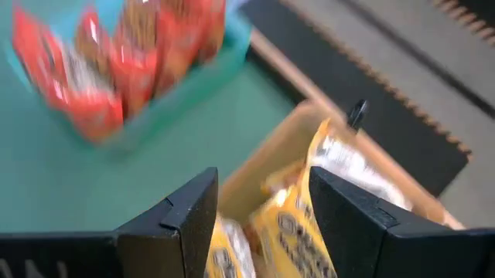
What's the approach-axis offset to the yellow-orange packet located at (340, 162) from the fingertips? Report lengths in centimetres.
=> 13.1
Estimate the left/right move needed to align the gripper with the yellow-orange packet located at (340, 162). Report lengths in centimetres. Use signs: + is left.
=> -8.4
